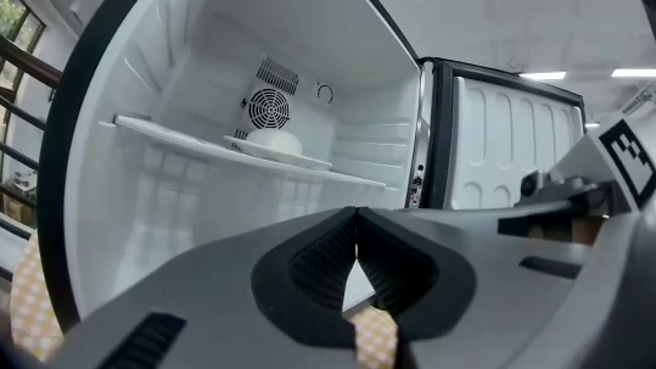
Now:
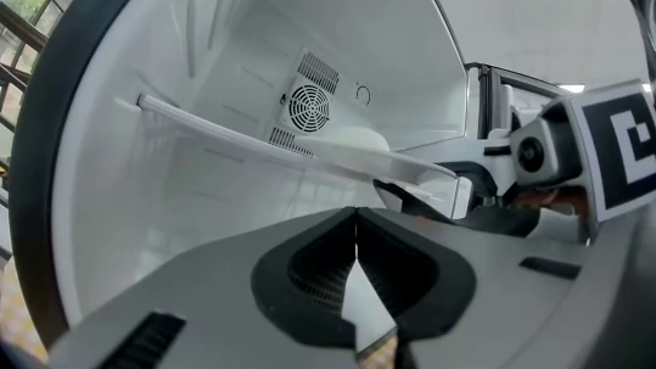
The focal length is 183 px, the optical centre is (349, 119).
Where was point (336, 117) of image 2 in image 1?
[296, 116]
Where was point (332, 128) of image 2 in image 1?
[292, 127]
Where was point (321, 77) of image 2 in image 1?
[281, 80]
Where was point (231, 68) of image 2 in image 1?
[194, 80]
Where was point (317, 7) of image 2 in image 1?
[268, 17]
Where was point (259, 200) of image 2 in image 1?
[228, 196]
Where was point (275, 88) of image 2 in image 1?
[236, 94]
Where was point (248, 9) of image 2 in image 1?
[207, 23]
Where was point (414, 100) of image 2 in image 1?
[372, 96]
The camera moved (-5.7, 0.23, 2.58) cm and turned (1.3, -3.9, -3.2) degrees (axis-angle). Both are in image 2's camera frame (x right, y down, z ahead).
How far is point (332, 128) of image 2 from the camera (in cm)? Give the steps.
Match in image 1: (292, 127)
Lens distortion: small
Corrected for the turn = (292, 127) rotated by (-1.3, 3.9, 3.2) degrees = (305, 128)
Disparity in x = 305 - 332 = -27 px
Pixels from centre = 305 - 349 = -44 px
Depth = (focal length × move right - pixels from centre × move ahead) / disparity = (183 × (-5.7) - (-44) × 2.58) / (-27) = (-1043.1 - (-113.52)) / (-27) = -929.58 / (-27) = 34.4 cm
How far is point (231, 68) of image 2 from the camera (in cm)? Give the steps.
Match in image 1: (194, 80)
Lens distortion: too large to triangulate
Depth by eye ≈ 22.5 cm
